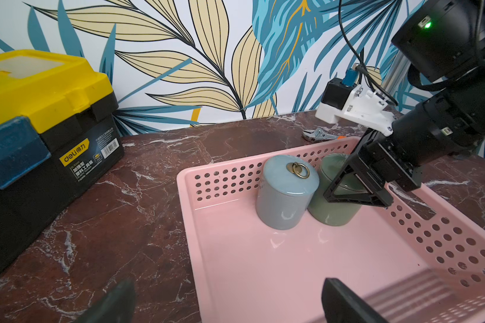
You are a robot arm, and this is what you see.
In the pointing direction, the distance still to close between the jaws and the basket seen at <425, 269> is 13.3 cm.
From where the picture was taken, the blue-grey tea canister seen at <290, 179> is about 26.8 cm away.
Relative to the gripper, the basket is on the right.
From the hand's current position, the blue-grey tea canister seen at <290, 179> is to the right.
